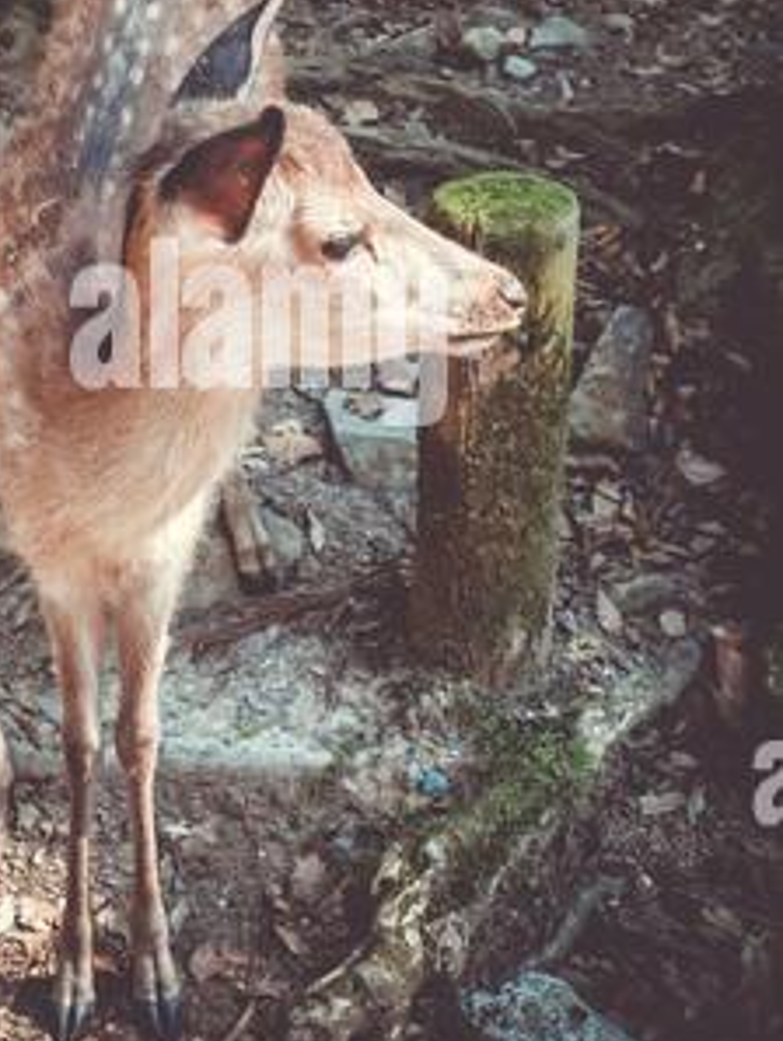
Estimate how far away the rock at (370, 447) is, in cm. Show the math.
Edges: (370, 394), (370, 489)
Actual span ≈ 26.7 cm
Span in pixels = 489 - 394 = 95 px
Focal length ≈ 1660 px
Depth = focal length * actual span / span in pixels = 1660 * 26.7 / 95 = 466.5 cm
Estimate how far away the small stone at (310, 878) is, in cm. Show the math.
Edges: (309, 852), (309, 904)
Actual span ≈ 11.8 cm
Span in pixels = 904 - 852 = 52 px
Depth = focal length * actual span / span in pixels = 1660 * 11.8 / 52 = 376.7 cm
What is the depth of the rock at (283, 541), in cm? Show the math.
Edges: (273, 505), (279, 579)
Actual span ≈ 19.7 cm
Span in pixels = sqrt((279 - 273)^2 + (579 - 505)^2) = 74 px
Depth = focal length * actual span / span in pixels = 1660 * 19.7 / 74 = 441.9 cm
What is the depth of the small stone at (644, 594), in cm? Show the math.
Edges: (614, 603), (685, 583)
Actual span ≈ 19.4 cm
Span in pixels = sqrt((685 - 614)^2 + (603 - 583)^2) = 74 px
Depth = focal length * actual span / span in pixels = 1660 * 19.4 / 74 = 435.2 cm
